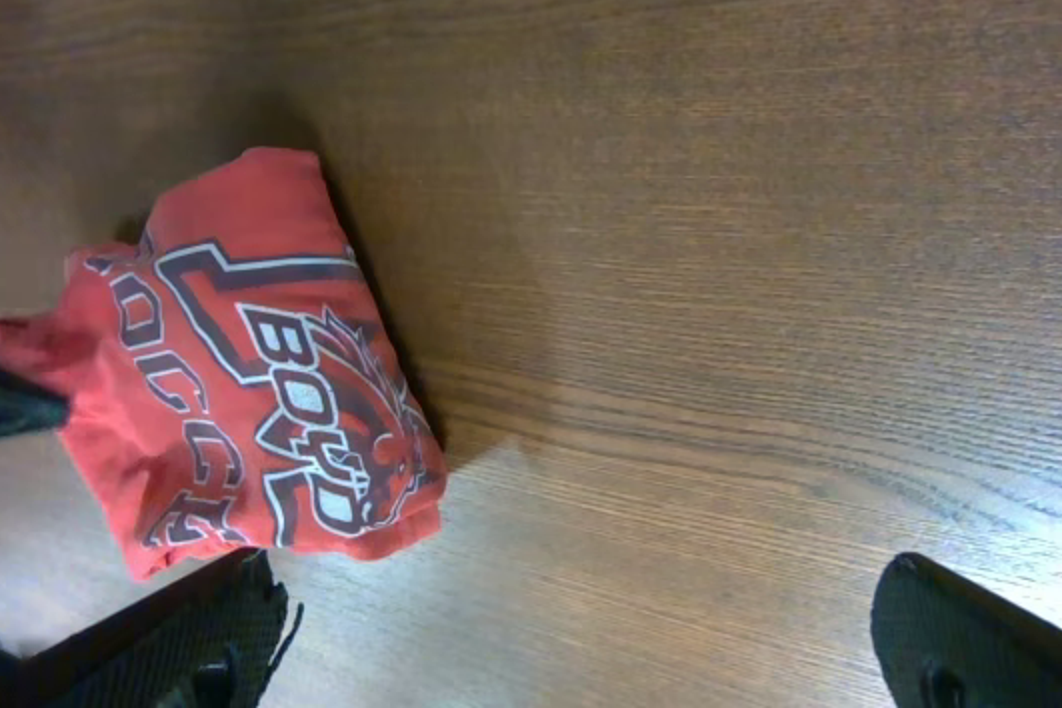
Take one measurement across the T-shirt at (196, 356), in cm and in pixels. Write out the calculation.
Real span: about 14.6 cm
Edge pixels: (144, 231), (276, 545)
Span in pixels = sqrt((276 - 144)^2 + (545 - 231)^2) = 341 px
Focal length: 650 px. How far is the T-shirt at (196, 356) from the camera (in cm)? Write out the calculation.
Distance = focal length * real span / span in pixels = 650 * 14.6 / 341 = 27.8 cm
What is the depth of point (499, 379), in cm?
29.2
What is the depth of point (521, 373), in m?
0.286
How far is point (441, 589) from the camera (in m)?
0.343
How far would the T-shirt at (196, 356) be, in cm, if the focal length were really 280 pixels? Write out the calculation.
Distance = focal length * real span / span in pixels = 280 * 14.6 / 341 = 12.0 cm
